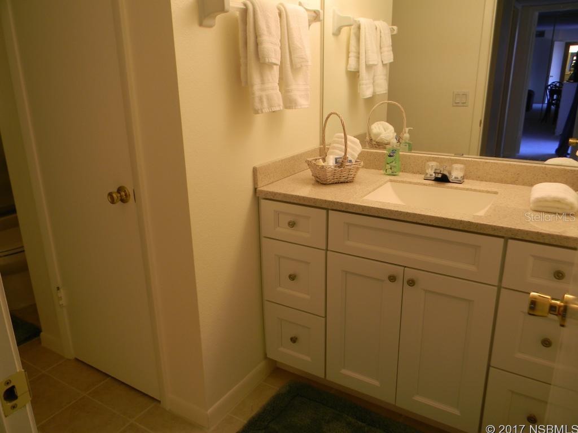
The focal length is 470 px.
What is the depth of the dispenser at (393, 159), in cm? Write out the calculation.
Edges: (393, 139), (393, 175)
Actual span ≈ 15.9 cm
Span in the image = 175 - 139 = 36 px
Distance = focal length * actual span / span in the image = 470 * 15.9 / 36 = 207.6 cm
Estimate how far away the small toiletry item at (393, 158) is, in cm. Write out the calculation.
Edges: (392, 143), (392, 175)
Actual span ≈ 14.3 cm
Span in the image = 175 - 143 = 32 px
Distance = focal length * actual span / span in the image = 470 * 14.3 / 32 = 210.0 cm
